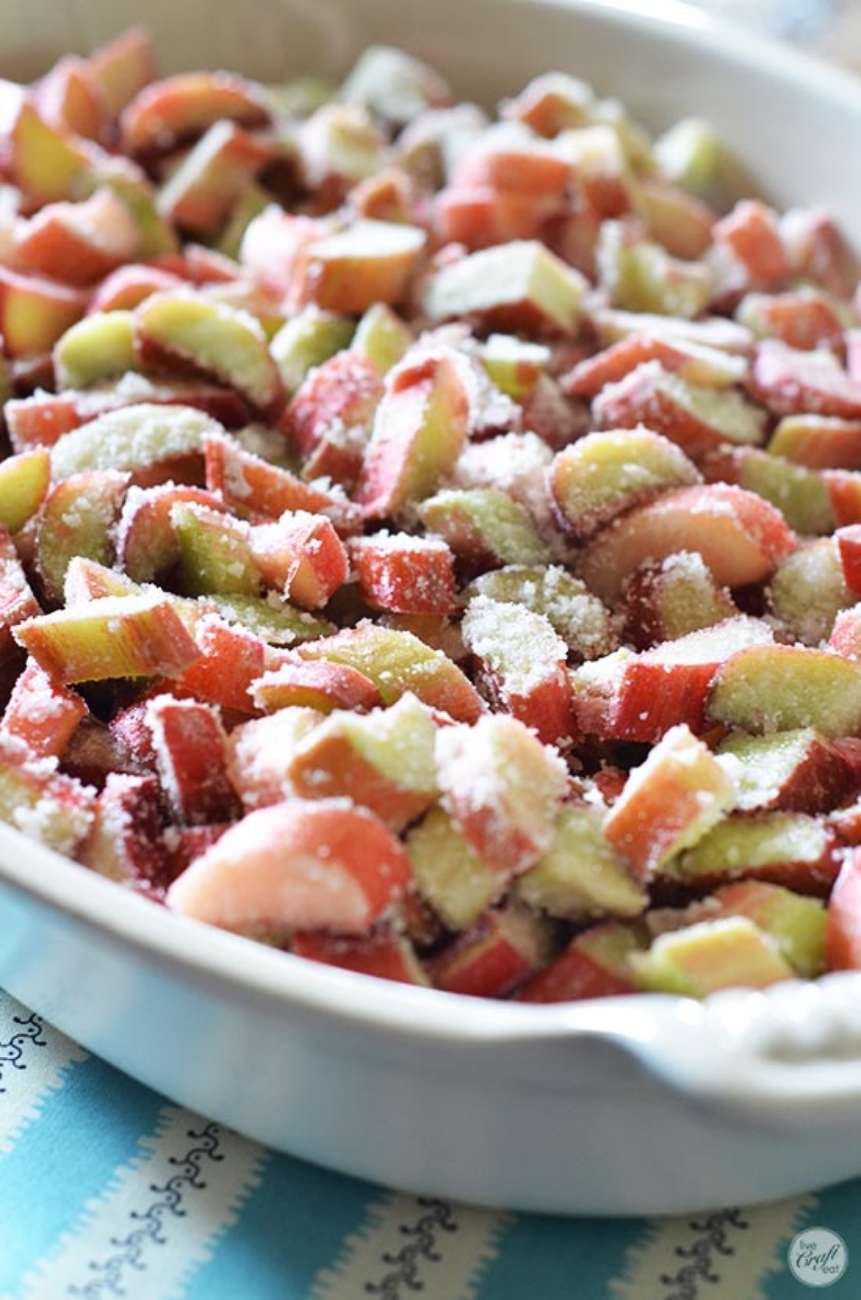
Question: Along its longest axis, how long is the green rhubarb piece located at (110,639)?
Answer: 21 millimetres

Question: If I'm looking through this camera, how far away is the green rhubarb piece located at (110,639)?
Answer: 286 millimetres

